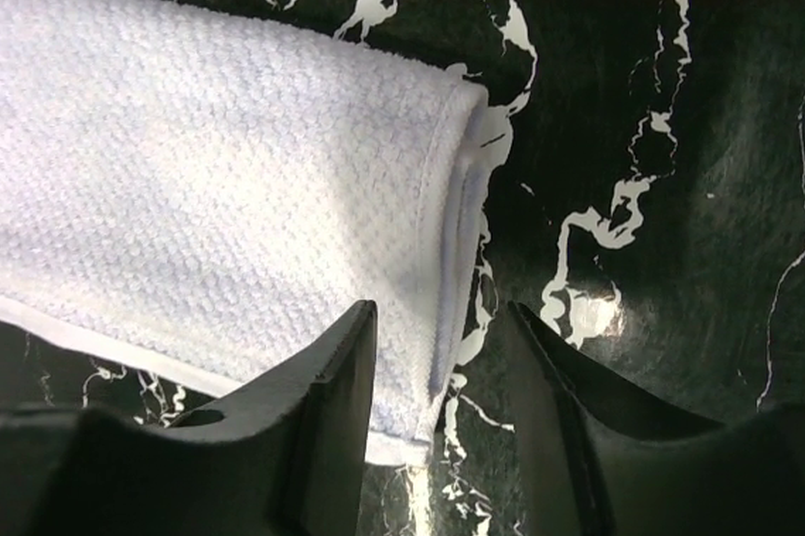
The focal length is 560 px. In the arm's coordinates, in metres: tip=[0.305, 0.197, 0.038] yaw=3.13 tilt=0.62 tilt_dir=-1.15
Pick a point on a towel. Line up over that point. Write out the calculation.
Towel: at (208, 180)
Going straight down, the gripper lands at: (452, 297)
Gap right in the picture ≈ -0.077 m
Gap up in the picture ≈ 0.031 m
Picture right, in the arm's axes = (cos(yaw), sin(yaw)) = (cos(3.13), sin(3.13)) = (-1.000, 0.012)
Picture up, in the arm's axes = (-sin(yaw), cos(yaw)) = (-0.012, -1.000)
Move = gap right × picture right + gap up × picture up = -0.077 × (-1.000, 0.012) + 0.031 × (-0.012, -1.000) = (0.077, -0.032) m
Target = tip + move = (0.305, 0.197) + (0.077, -0.032) = (0.382, 0.165) m
Distance to move = √(0.077² + (-0.032)²) = 0.083 m
Lined up before moving (within 0.02 m)? 0.083 ≥ 0.02, so no
